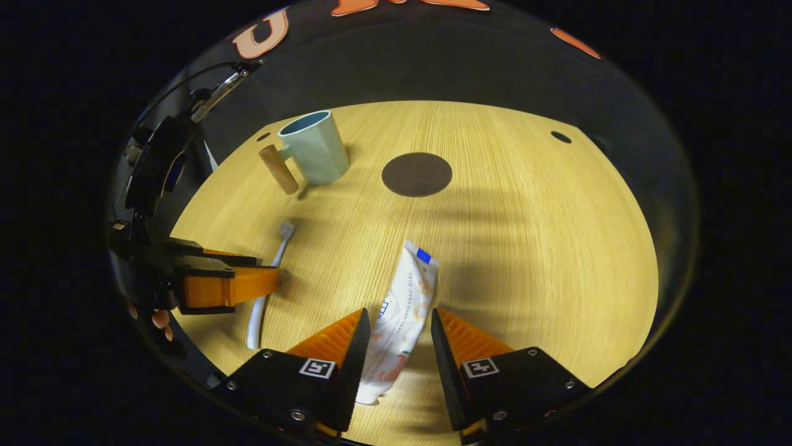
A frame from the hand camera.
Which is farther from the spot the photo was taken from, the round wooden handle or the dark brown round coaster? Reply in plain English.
The dark brown round coaster is farther.
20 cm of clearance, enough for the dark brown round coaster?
yes
